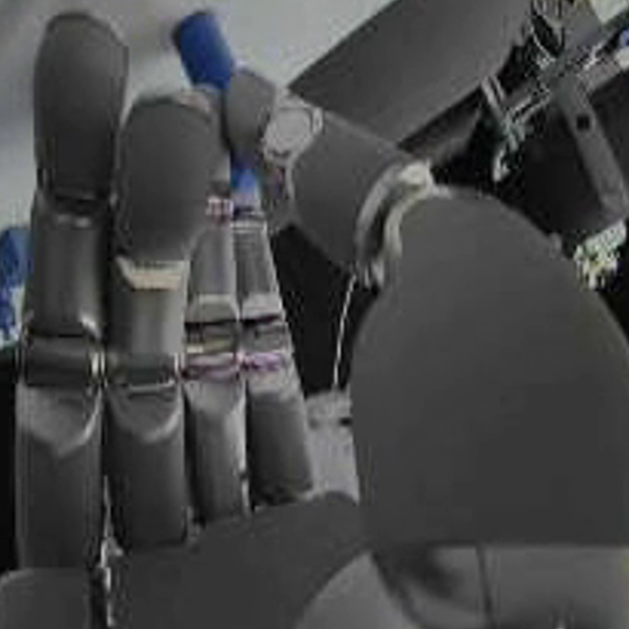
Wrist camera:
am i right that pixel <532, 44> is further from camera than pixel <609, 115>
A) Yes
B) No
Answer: A)
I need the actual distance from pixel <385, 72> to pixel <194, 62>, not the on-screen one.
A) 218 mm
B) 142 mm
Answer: A)
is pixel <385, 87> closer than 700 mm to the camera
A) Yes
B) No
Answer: A)
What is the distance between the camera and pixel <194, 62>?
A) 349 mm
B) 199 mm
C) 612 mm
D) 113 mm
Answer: D)
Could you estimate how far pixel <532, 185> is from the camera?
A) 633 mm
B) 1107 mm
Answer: B)
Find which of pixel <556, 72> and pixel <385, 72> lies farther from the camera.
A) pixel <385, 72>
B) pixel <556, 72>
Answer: B)
